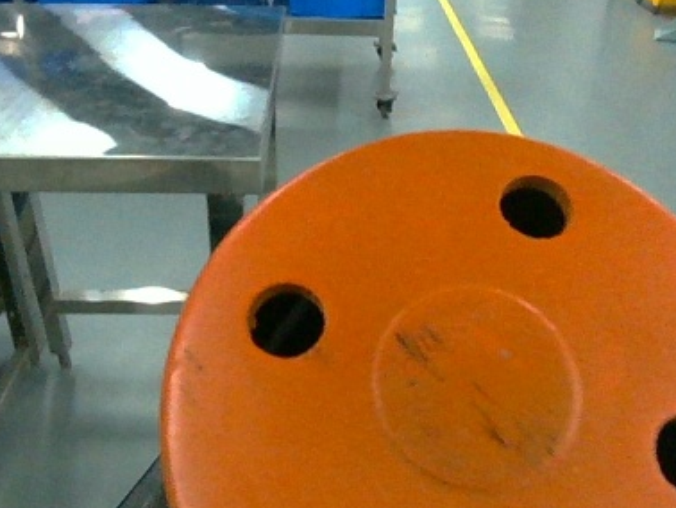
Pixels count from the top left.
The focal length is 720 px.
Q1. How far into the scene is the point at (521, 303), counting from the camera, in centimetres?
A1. 7.9 centimetres.

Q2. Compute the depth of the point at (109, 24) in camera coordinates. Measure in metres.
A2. 1.080 metres.

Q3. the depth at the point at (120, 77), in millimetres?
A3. 868 millimetres.

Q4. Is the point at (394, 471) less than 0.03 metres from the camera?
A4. No.

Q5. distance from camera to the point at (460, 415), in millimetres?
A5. 75 millimetres.

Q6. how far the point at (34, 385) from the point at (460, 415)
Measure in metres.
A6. 1.614 metres.

